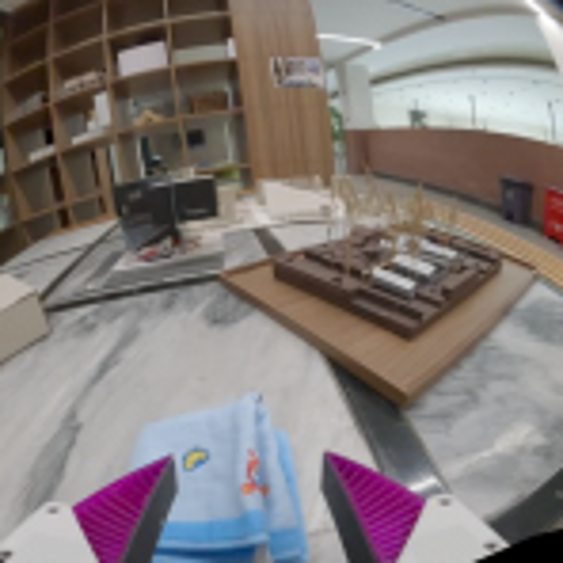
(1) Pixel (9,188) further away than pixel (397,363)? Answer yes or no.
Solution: yes
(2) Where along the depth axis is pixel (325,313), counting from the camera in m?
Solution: approx. 0.5 m
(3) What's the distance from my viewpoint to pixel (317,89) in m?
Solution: approx. 2.6 m
